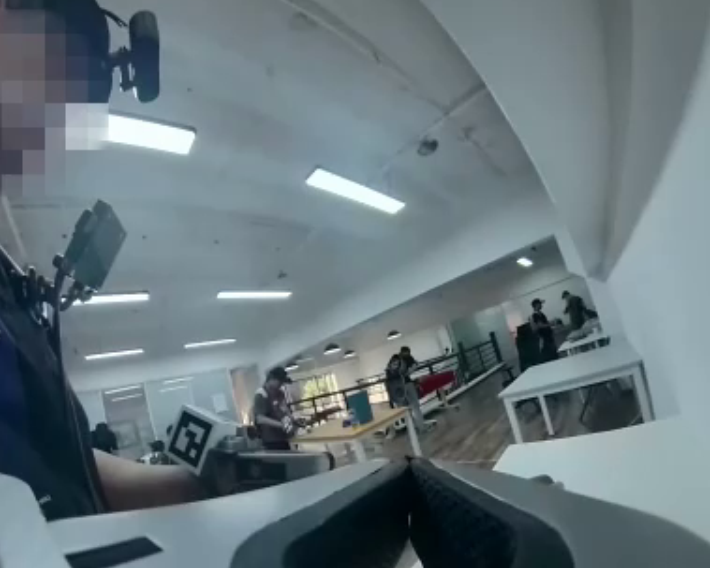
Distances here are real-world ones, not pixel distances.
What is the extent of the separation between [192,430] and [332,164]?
324.1cm

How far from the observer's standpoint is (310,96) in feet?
7.436

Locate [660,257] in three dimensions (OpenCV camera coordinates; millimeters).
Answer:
(613, -80, 382)

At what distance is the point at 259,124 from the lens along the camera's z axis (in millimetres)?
2466

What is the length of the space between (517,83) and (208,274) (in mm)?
5500

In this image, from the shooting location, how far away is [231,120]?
234.5 centimetres

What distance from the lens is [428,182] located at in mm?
3598

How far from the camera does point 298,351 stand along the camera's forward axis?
6.191m

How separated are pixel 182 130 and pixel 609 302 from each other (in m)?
4.174

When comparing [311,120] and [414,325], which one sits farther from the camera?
[414,325]

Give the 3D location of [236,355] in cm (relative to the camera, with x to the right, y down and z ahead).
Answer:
(-273.4, 155.8, 628.2)

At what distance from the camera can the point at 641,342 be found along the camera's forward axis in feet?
3.507

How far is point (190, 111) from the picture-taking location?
83.81 inches

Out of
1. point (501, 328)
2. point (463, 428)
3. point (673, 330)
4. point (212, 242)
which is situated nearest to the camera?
point (673, 330)

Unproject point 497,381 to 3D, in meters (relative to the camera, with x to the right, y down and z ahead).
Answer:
(2.697, 1.843, 4.732)

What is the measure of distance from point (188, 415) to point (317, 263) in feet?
17.681

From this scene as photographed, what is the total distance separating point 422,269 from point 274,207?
233.2 cm

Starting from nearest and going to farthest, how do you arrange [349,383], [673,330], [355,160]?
[673,330]
[355,160]
[349,383]

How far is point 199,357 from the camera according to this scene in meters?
6.072

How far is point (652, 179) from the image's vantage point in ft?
0.926

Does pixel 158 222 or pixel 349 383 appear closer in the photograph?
pixel 158 222

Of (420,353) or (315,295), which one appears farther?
(315,295)

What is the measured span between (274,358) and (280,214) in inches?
146.06
